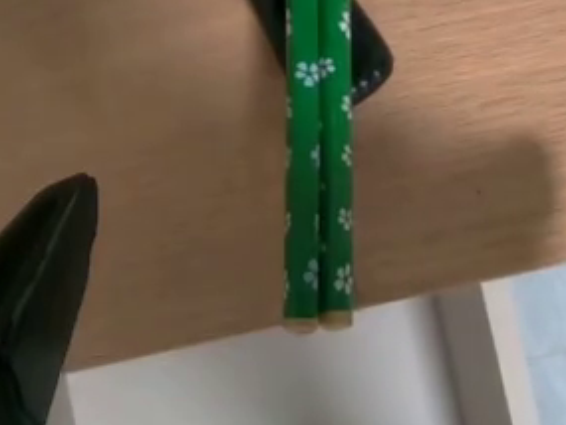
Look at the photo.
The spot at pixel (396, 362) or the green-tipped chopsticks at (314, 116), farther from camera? the spot at pixel (396, 362)
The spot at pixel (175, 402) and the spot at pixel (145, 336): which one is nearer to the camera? the spot at pixel (145, 336)
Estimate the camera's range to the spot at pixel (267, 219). approx. 0.14 m
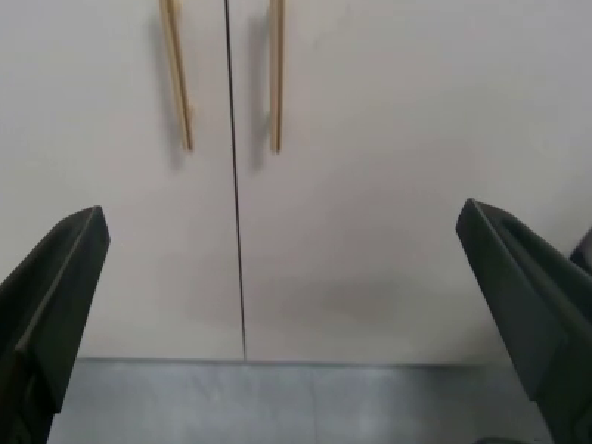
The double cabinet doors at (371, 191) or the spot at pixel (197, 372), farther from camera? the spot at pixel (197, 372)
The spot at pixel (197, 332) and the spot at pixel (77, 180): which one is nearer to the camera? the spot at pixel (77, 180)
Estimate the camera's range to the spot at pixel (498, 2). approx. 0.36 m
